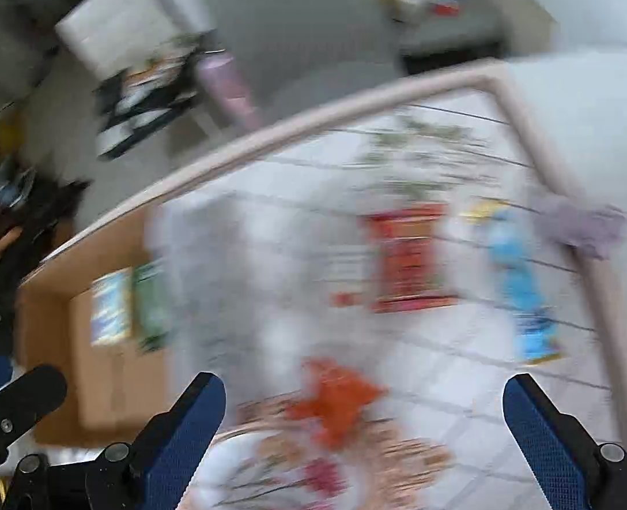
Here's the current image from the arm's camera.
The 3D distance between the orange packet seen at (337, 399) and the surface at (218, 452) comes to 16.3 cm.
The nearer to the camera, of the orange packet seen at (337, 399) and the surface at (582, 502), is the surface at (582, 502).
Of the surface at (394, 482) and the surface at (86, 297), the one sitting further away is the surface at (86, 297).
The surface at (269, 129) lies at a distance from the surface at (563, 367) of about 45.1 cm.
